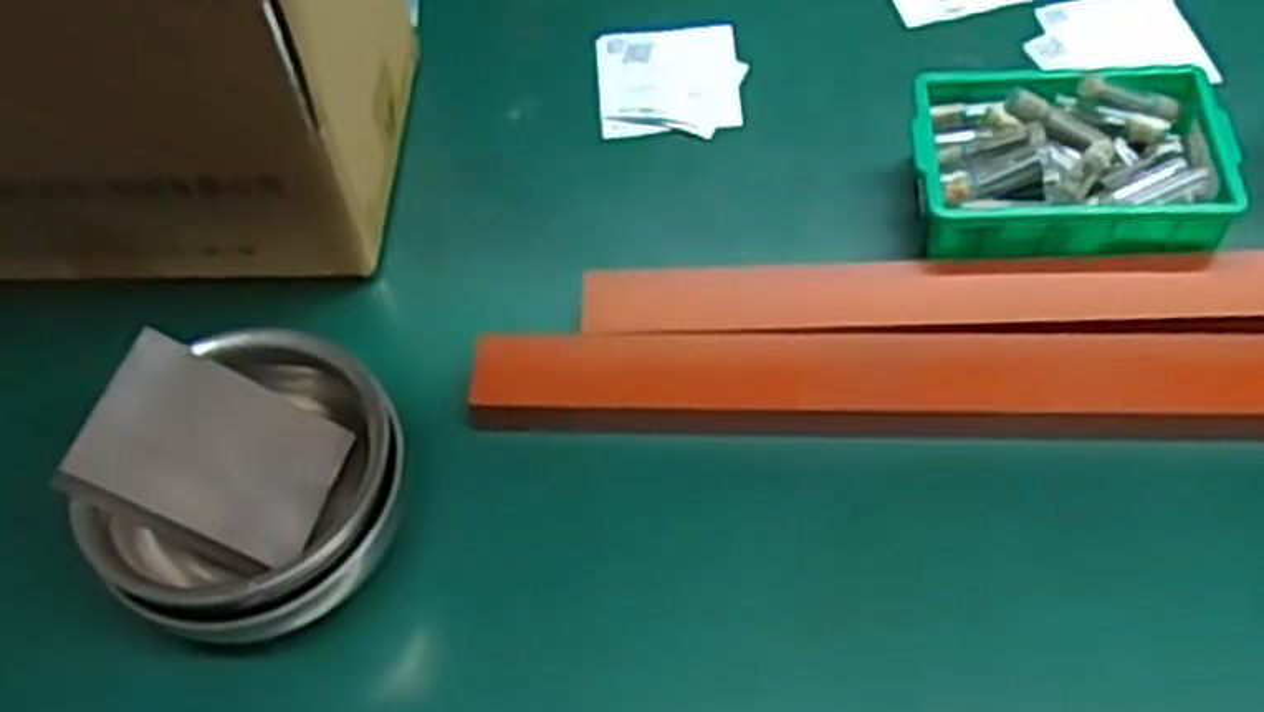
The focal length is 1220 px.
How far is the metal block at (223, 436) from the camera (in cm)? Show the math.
Edge pixels: (96, 403), (319, 517)
Physical size ≈ 10.0 cm
Apparent size = √((319 - 96)² + (517 - 403)²) = 250 px
Depth = focal length · physical size / apparent size = 1220 · 10.0 / 250 = 48.8 cm
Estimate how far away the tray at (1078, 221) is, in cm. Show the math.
Edge pixels: (914, 165), (1242, 157)
Physical size ≈ 16.2 cm
Apparent size = √((1242 - 914)² + (165 - 157)²) = 328 px
Depth = focal length · physical size / apparent size = 1220 · 16.2 / 328 = 60.3 cm
